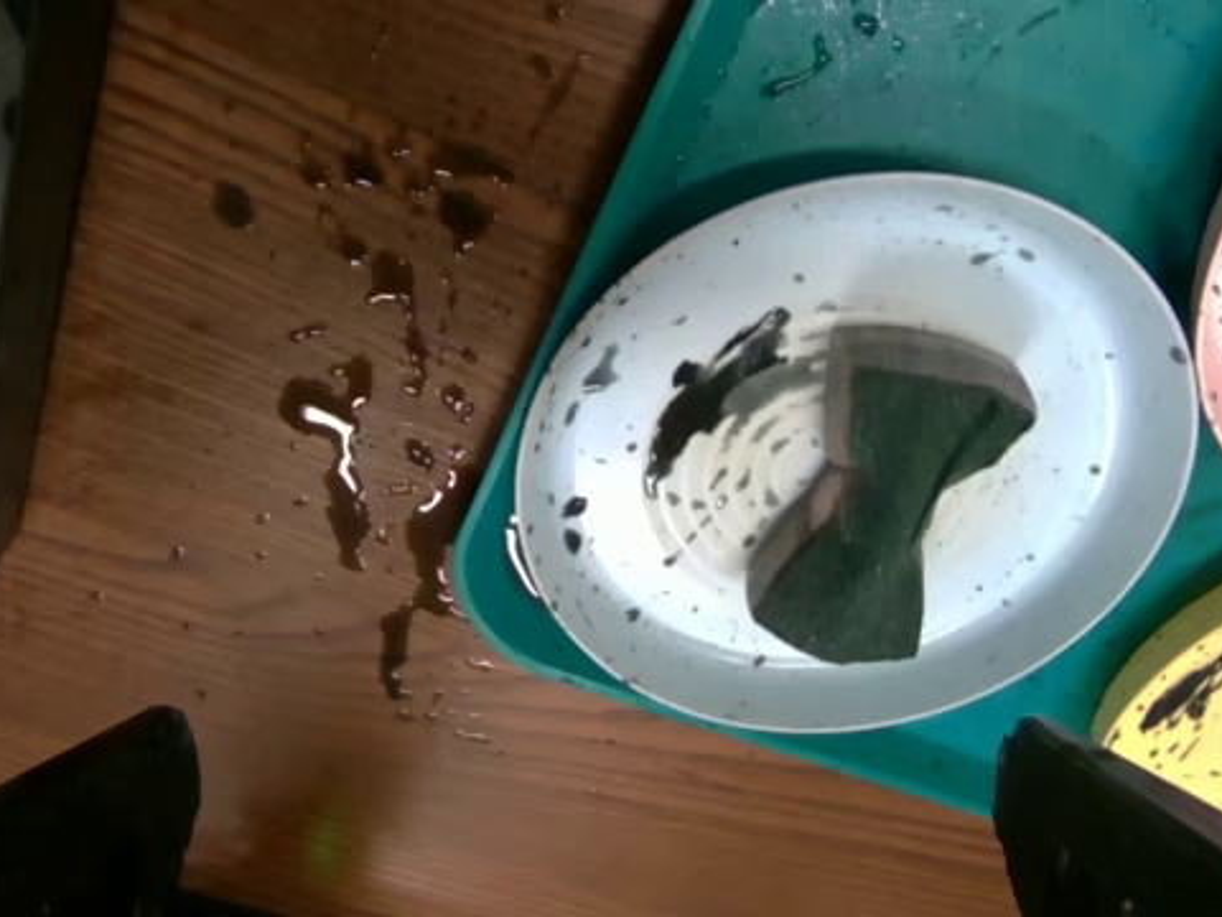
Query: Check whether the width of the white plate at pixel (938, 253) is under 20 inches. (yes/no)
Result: yes
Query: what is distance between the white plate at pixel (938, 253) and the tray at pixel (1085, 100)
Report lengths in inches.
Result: As the crow flies, the white plate at pixel (938, 253) to the tray at pixel (1085, 100) is 1.8 inches.
